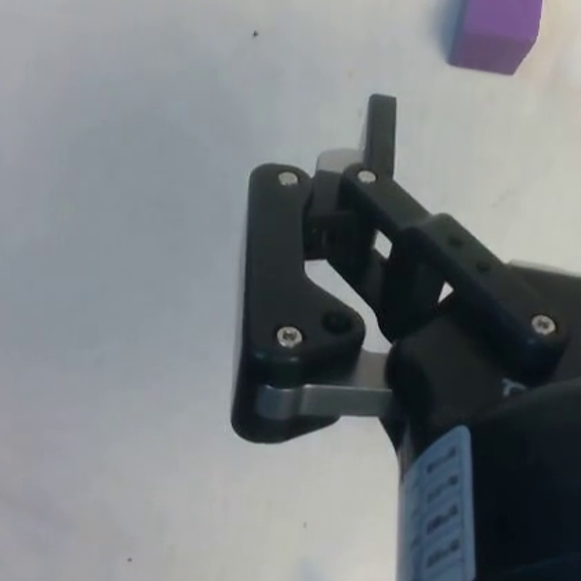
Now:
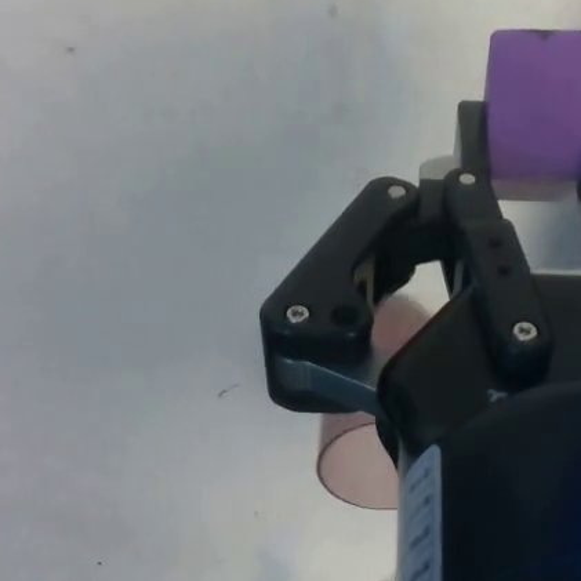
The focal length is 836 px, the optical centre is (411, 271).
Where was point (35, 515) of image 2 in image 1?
[78, 501]
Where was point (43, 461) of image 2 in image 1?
[104, 447]
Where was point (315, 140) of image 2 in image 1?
[475, 155]
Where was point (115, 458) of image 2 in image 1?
[179, 452]
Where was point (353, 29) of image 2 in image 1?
[546, 51]
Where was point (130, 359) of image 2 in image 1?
[225, 352]
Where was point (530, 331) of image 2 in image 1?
moved
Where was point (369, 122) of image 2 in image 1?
[534, 144]
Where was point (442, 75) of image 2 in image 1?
out of view
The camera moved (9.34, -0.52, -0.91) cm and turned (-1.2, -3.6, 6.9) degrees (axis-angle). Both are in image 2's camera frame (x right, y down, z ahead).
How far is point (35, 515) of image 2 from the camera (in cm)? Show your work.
In image 1: (78, 501)
Lens distortion: small
Without the rotation = (78, 501) rotated by (1.2, 3.6, -6.9) degrees = (167, 512)
Shift in x = 167 - 35 = 132 px
Pixels from centre = 167 - 411 = -244 px
Depth = (focal length * move right - pixels from centre * move ahead) / shift = (836 * 9.34 - (-244) * (-0.91)) / 132 = (7808.24 - 222.04) / 132 = 7586.2 / 132 = 57.5 cm
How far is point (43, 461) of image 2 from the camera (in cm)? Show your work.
In image 1: (104, 447)
Lens distortion: small
Without the rotation = (104, 447) rotated by (1.2, 3.6, -6.9) degrees = (185, 457)
Shift in x = 185 - 43 = 142 px
Pixels from centre = 185 - 411 = -226 px
Depth = (focal length * move right - pixels from centre * move ahead) / shift = (836 * 9.34 - (-226) * (-0.91)) / 142 = (7808.24 - 205.66) / 142 = 7602.58 / 142 = 53.5 cm
